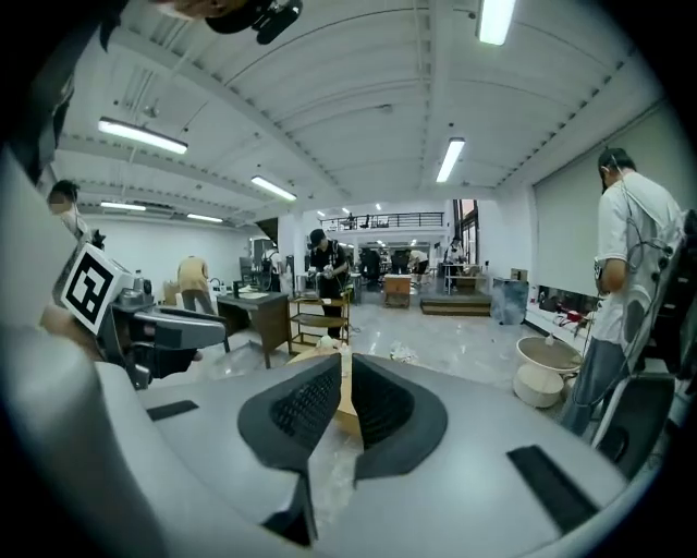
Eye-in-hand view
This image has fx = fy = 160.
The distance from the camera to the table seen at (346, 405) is 65 cm.
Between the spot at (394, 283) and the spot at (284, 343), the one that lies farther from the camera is the spot at (394, 283).
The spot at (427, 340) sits 209 cm from the camera.
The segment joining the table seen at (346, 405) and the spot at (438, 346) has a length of 175 cm.
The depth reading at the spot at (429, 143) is 180 cm.
